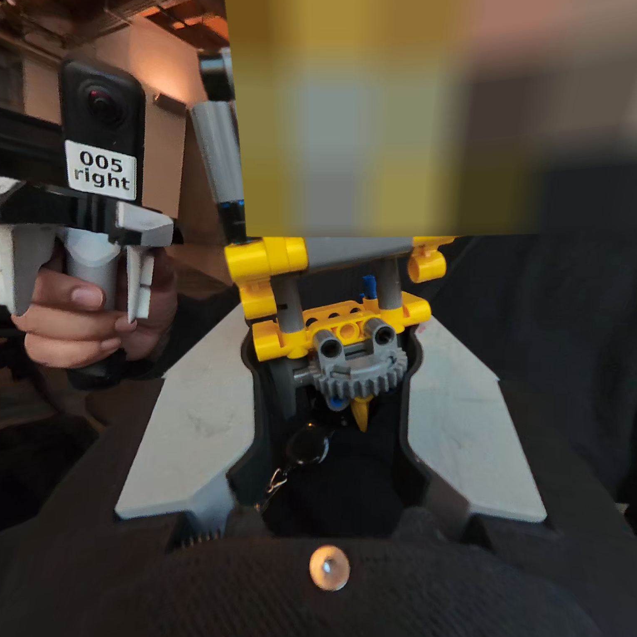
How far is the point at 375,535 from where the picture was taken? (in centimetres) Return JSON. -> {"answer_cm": 22.8}
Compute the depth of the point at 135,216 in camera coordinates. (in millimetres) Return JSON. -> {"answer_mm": 163}
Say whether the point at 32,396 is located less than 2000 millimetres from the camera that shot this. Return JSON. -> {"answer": true}
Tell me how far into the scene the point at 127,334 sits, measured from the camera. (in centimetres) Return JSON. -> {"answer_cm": 24.0}
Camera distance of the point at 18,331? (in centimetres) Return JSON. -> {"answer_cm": 114.3}
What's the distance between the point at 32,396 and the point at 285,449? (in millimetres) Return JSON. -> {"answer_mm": 1591}
